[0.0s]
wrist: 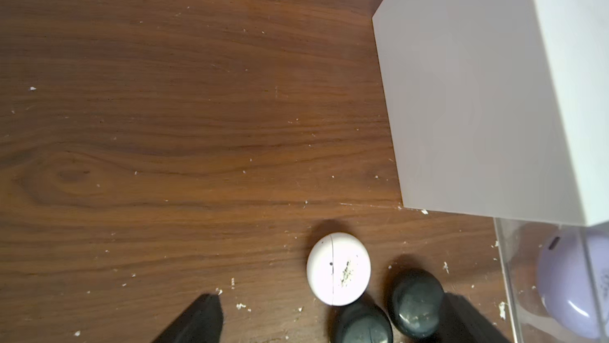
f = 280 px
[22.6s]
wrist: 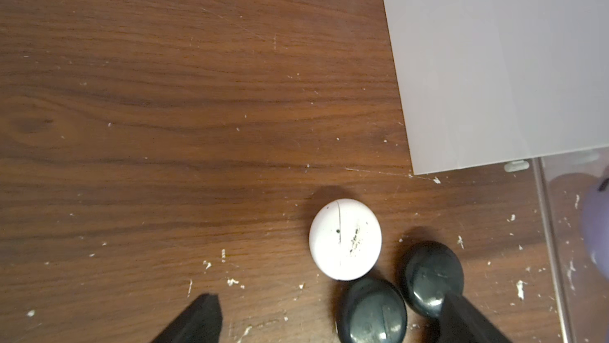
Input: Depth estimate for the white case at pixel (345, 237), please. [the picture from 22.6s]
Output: 179 millimeters
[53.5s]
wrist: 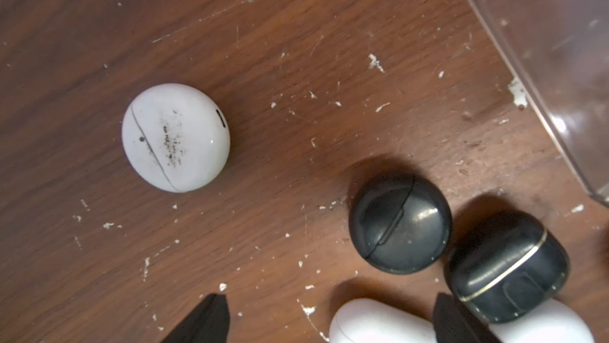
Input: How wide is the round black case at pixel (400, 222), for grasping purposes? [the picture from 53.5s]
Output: 48 millimeters
